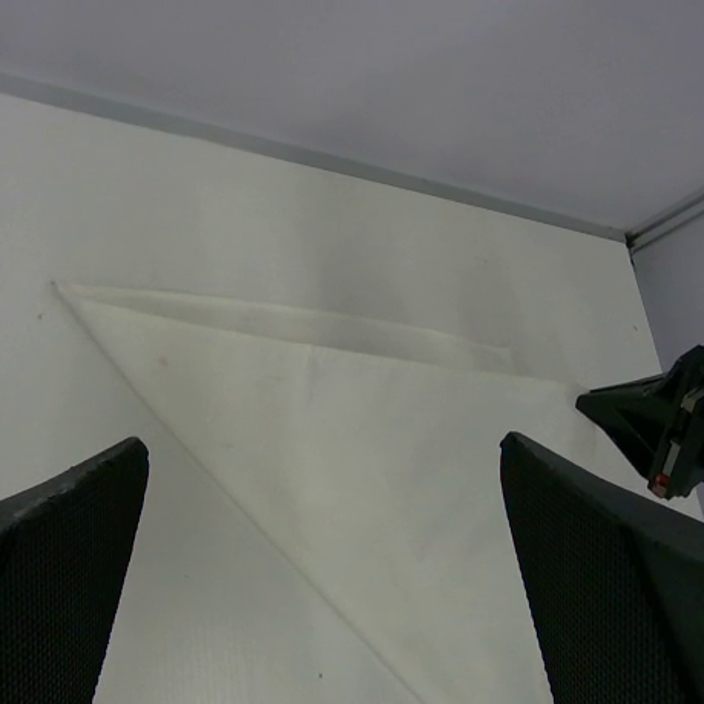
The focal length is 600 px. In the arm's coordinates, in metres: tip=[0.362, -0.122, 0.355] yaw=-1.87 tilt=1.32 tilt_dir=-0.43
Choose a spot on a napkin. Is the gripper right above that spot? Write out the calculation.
Napkin: pixel (347, 445)
Where the gripper would land: (107, 569)
Gap right in the picture ≈ 0.197 m
Gap up in the picture ≈ 0.116 m
Picture right, in the arm's axes = (cos(yaw), sin(yaw)) = (cos(-1.87), sin(-1.87)) = (-0.295, -0.956)
Picture up, in the arm's axes = (-sin(yaw), cos(yaw)) = (0.956, -0.295)
Move = gap right × picture right + gap up × picture up = 0.197 × (-0.295, -0.956) + 0.116 × (0.956, -0.295) = (0.053, -0.223) m
New position = tip + move = (0.362, -0.122) + (0.053, -0.223) = (0.415, -0.345) m
Distance to move = √(0.053² + (-0.223)²) = 0.229 m
Lined up (within 0.02 m)? 0.229 ≥ 0.02, so no
